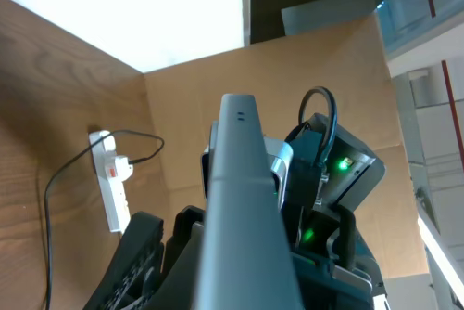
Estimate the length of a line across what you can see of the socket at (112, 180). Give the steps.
Real size ≈ 6.2 cm
Edge pixels: (98, 184), (129, 177)
Apparent size = √((129 − 98)² + (184 − 177)²) = 32 px
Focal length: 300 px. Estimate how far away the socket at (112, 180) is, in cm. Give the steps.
Depth = focal length × real size / apparent size = 300 × 6.2 / 32 = 58.1 cm
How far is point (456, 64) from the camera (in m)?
2.797
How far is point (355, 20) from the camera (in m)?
0.928
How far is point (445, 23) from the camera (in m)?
1.891
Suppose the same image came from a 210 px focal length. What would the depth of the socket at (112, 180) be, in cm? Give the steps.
Depth = focal length × real size / apparent size = 210 × 6.2 / 32 = 40.7 cm
